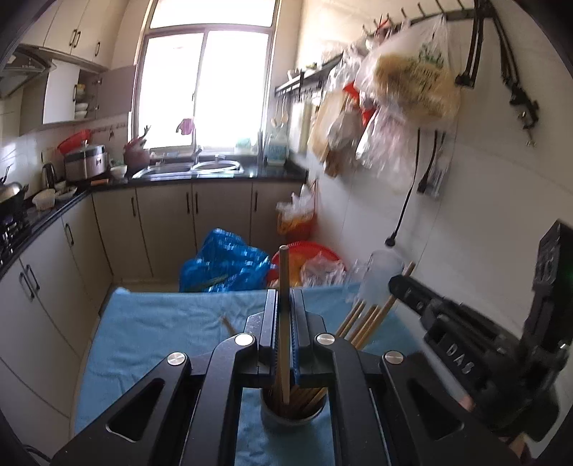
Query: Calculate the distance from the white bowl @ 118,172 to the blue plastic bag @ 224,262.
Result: 1098 millimeters
